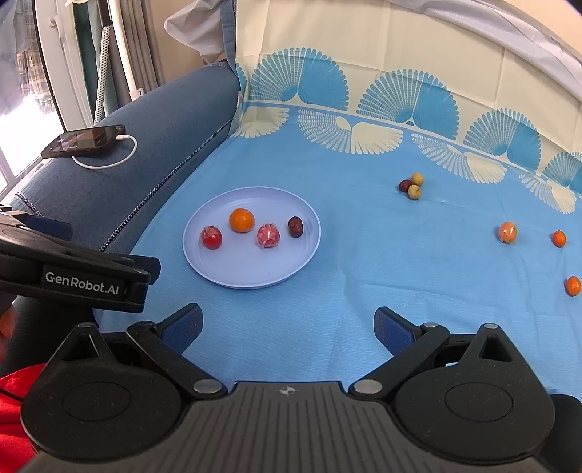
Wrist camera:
(1) Say whether the spot at pixel (186, 162) is located less than 10 inches from the camera that shot this.
[1] Yes
[2] No
Solution: 2
(2) Checking: how far is the spot at pixel (263, 33) from my camera right now?
[1] 10 inches
[2] 33 inches
[3] 15 inches
[4] 22 inches
Solution: 4
(3) Would you say the spot at pixel (175, 130) or the spot at pixel (425, 161) is farther from the camera?
[1] the spot at pixel (175, 130)
[2] the spot at pixel (425, 161)
Solution: 2
